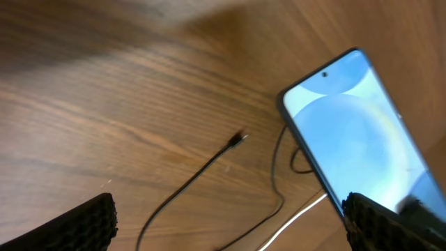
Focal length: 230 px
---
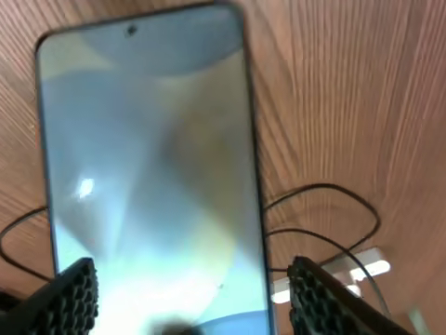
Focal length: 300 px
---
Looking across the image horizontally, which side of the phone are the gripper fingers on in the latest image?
Right
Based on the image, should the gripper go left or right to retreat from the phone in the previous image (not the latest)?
Left
